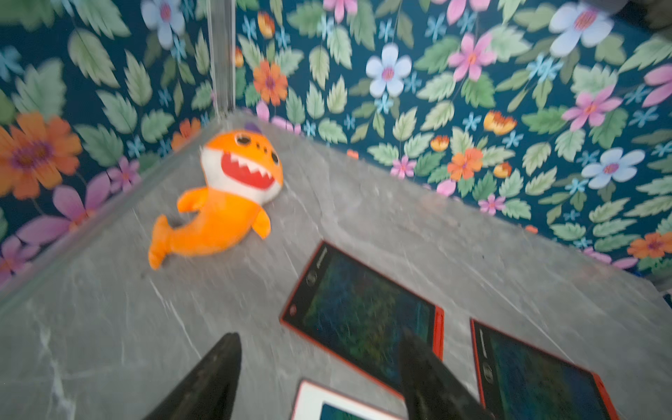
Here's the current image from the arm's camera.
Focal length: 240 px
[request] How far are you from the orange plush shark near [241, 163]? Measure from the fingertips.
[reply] 11.5 inches
